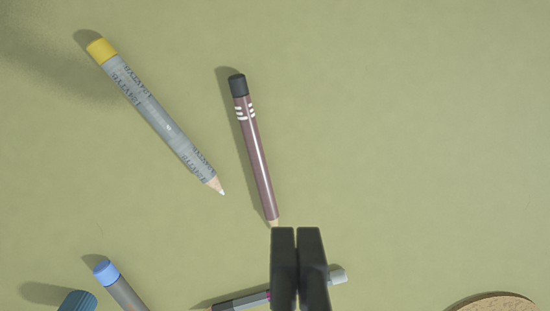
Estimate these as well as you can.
the pen at 152,111 ahead of fingertips along the gripper's pointing direction ... 7 cm
forward end effector travel left to the pen at 253,146 ... 7 cm
measured fingertip distance to the pencil at 264,295 ... 14 cm
the pen at 253,146 left or right of hand ... left
the spot at pixel 422,183 along-axis distance ahead of gripper ... 9 cm
gripper-frame up/down to the pen at 152,111 ... up by 4 cm
the pen at 152,111 L-R distance from jaws ... left by 7 cm
